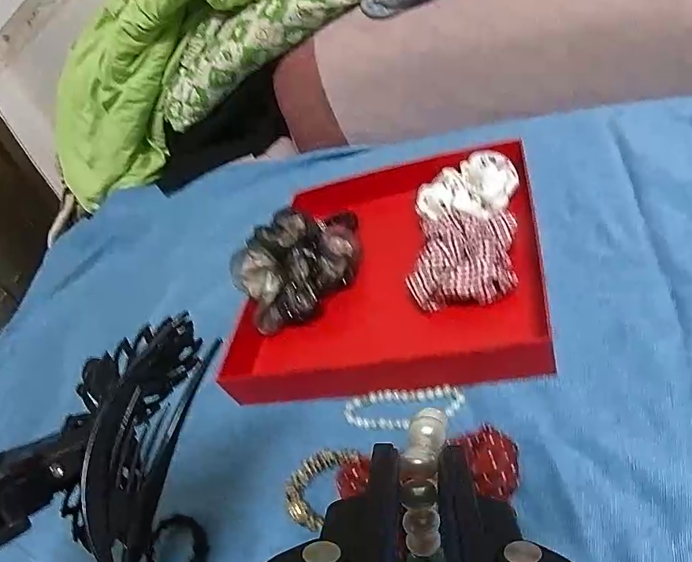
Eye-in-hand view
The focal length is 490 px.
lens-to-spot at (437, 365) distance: 11.0 in
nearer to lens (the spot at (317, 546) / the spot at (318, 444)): the spot at (317, 546)
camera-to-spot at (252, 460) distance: 12.4 in
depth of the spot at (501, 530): 3.2 in
